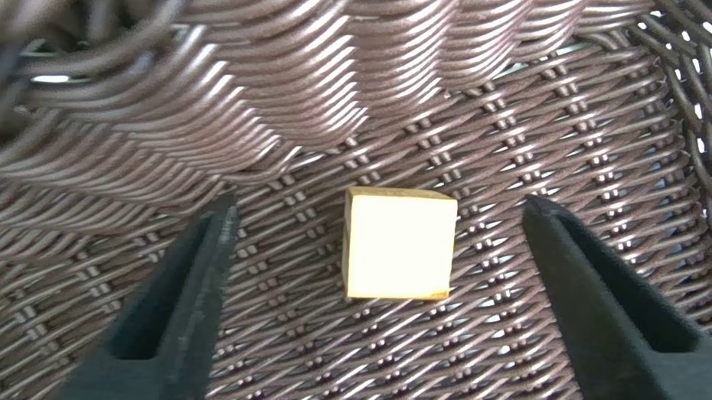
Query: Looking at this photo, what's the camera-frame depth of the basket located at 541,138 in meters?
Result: I'd say 0.149 metres.
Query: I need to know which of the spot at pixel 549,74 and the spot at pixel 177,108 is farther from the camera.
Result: The spot at pixel 549,74 lies farther out.
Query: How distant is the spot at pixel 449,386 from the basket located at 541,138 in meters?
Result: About 0.085 metres apart.
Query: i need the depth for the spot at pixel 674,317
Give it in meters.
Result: It's roughly 0.085 metres from the lens.
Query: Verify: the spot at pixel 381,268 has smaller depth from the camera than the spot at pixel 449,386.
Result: Yes
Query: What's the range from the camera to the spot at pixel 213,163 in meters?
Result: Estimated at 0.122 metres.
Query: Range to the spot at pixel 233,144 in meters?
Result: Its depth is about 0.112 metres.
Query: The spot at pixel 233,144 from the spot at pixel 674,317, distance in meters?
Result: Roughly 0.093 metres in a straight line.
